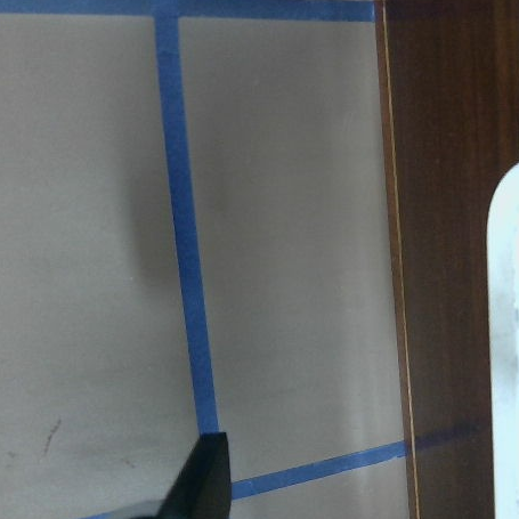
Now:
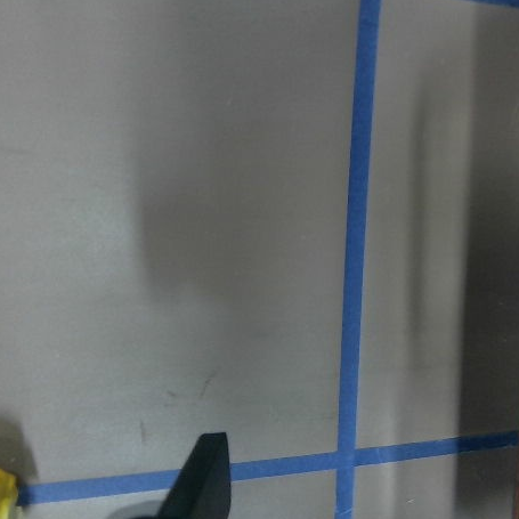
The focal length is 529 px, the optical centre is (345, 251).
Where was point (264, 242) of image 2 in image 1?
[88, 287]
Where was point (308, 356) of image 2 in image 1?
[158, 397]
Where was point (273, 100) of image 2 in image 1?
[74, 143]
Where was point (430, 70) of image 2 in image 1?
[244, 93]
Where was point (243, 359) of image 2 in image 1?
[85, 409]
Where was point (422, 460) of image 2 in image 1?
[302, 485]
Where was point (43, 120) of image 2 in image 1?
out of view
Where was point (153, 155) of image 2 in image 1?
out of view
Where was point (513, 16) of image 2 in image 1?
[326, 30]
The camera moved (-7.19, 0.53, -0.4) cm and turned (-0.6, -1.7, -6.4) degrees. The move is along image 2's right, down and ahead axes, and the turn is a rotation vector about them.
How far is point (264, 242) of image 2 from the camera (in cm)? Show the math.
Same point in image 1: (88, 287)
Lens distortion: small
Corrected for the turn = (88, 287) rotated by (0.6, 1.7, 6.4) degrees = (105, 253)
Shift in x = 105 - 264 = -159 px
Pixels from centre = 105 - 345 = -240 px
Depth = (focal length * move right - pixels from centre * move ahead) / shift = (529 * (-7.19) - (-240) * (-0.4)) / (-159) = (-3803.51 - 96) / (-159) = -3899.51 / (-159) = 24.5 cm
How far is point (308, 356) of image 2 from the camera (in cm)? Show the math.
Same point in image 1: (158, 397)
Lens distortion: small
Corrected for the turn = (158, 397) rotated by (0.6, 1.7, 6.4) degrees = (161, 369)
Shift in x = 161 - 308 = -147 px
Pixels from centre = 161 - 345 = -184 px
Depth = (focal length * move right - pixels from centre * move ahead) / shift = (529 * (-7.19) - (-184) * (-0.4)) / (-147) = (-3803.51 - 73.6) / (-147) = -3877.11 / (-147) = 26.4 cm
